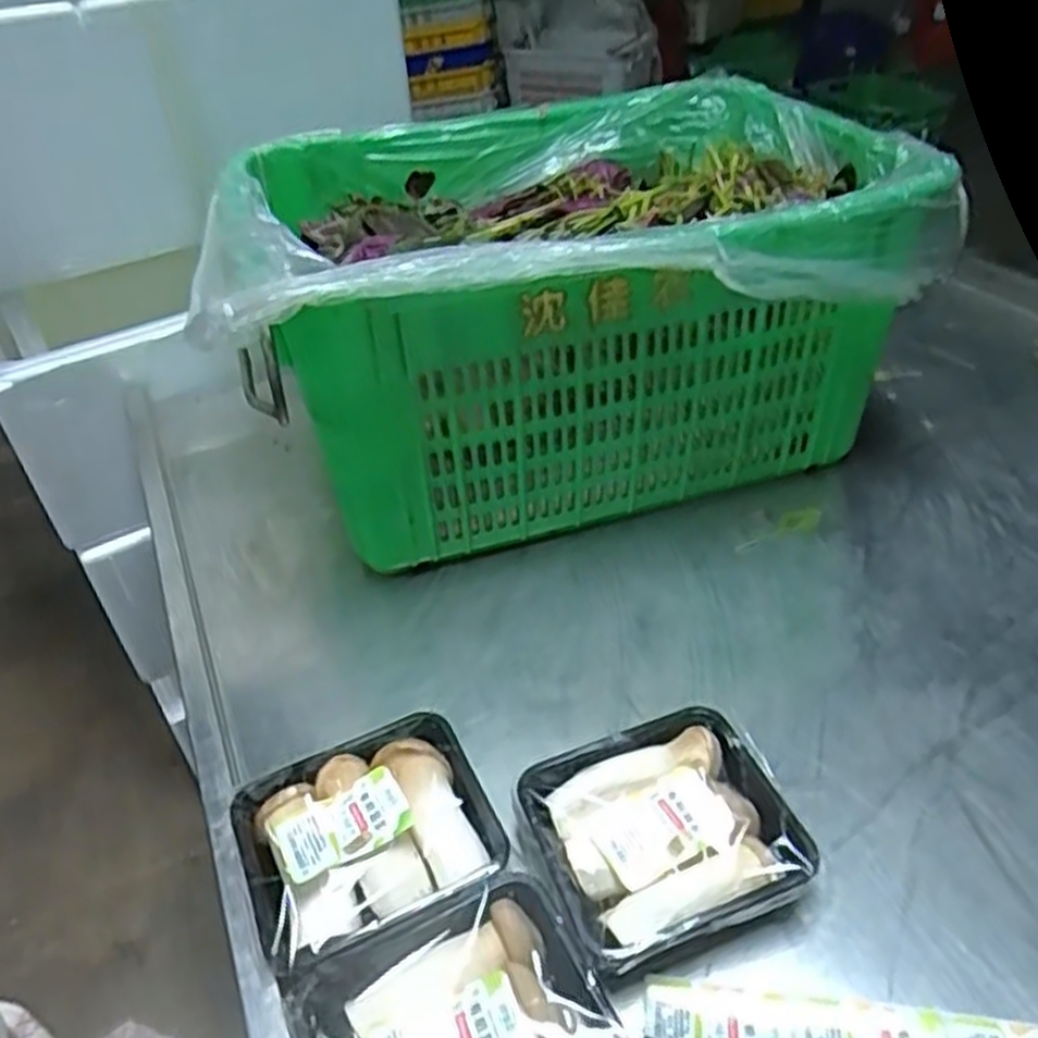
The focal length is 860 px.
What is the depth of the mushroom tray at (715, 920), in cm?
56.1
